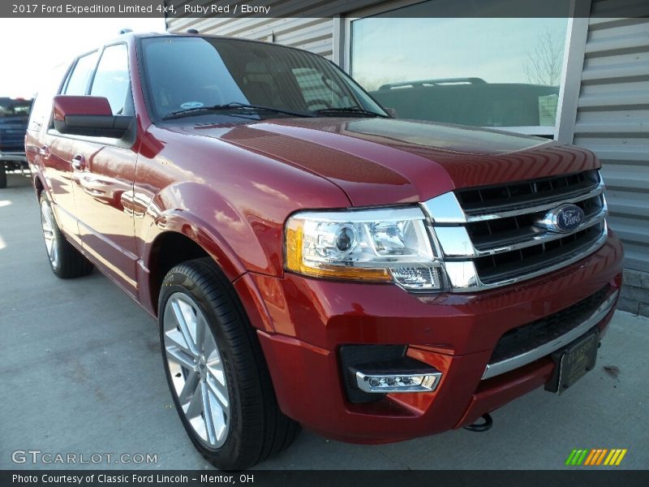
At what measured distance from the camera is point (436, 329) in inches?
55.1

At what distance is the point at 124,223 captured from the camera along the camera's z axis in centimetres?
244

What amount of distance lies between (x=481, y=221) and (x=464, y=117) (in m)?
3.61

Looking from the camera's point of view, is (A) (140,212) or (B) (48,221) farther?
(B) (48,221)

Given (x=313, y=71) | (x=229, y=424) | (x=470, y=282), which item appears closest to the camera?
(x=470, y=282)

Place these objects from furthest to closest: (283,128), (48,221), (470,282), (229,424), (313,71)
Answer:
(48,221) → (313,71) → (283,128) → (229,424) → (470,282)

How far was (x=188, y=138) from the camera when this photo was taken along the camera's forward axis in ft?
6.63

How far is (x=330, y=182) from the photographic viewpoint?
4.84 feet

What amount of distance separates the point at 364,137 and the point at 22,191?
10.3 metres

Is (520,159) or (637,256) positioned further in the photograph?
(637,256)

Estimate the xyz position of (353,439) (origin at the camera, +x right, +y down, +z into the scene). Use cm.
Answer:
(9, 63, 156)

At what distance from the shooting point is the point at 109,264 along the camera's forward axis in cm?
281

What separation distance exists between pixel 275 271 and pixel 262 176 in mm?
332

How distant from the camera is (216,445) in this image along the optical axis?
192 cm

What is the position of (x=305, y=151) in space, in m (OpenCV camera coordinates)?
(-0.07, -0.33, 1.73)

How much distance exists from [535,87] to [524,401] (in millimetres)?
2891

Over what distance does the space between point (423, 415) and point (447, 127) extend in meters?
1.43

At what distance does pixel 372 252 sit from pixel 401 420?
0.52 meters

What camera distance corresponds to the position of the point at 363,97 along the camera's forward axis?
323 centimetres

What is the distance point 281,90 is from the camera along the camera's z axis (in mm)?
2754

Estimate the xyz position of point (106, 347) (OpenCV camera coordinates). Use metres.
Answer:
(-1.36, 0.65, 3.02)

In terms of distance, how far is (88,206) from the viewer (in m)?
2.93

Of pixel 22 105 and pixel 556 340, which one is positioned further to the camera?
pixel 22 105
